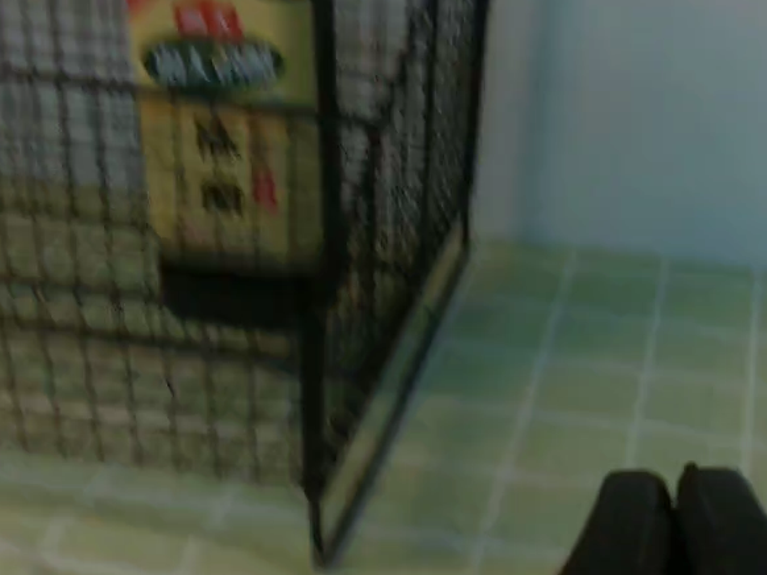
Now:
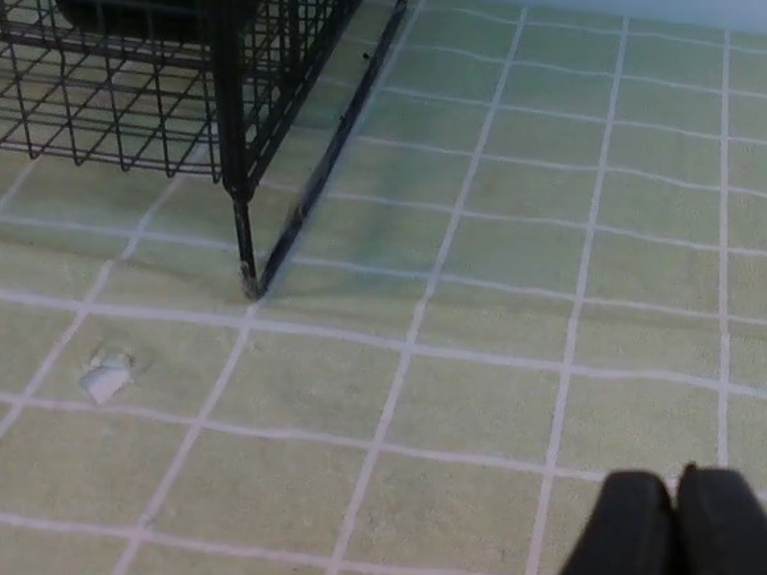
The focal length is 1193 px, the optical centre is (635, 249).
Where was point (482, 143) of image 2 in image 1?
[527, 399]
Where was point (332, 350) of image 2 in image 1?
out of view
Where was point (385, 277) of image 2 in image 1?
[436, 546]
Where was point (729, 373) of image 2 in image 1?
out of view
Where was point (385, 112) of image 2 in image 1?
[441, 369]
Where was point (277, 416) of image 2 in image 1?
out of view
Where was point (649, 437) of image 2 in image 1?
out of view
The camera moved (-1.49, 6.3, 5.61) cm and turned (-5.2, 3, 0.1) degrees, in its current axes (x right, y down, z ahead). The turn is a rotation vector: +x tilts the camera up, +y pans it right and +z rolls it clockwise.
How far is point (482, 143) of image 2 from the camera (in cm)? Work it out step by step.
In image 1: (527, 399)
Lens distortion: small
With the camera's turn undone = (527, 399) rotated by (5.2, -3, -0.1) degrees = (465, 291)
Shift in y = 291 - 143 = 148 px
Pixels from centre = 291 - 249 = 42 px
Depth = (focal length * move down - pixels from centre * move ahead) / shift = (1193 * 6.3 - 42 * 5.61) / 148 = (7515.9 - 235.62) / 148 = 7280.28 / 148 = 49.2 cm
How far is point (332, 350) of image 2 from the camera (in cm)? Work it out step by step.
In image 1: out of view, so can't triangulate
Depth: about 37.3 cm
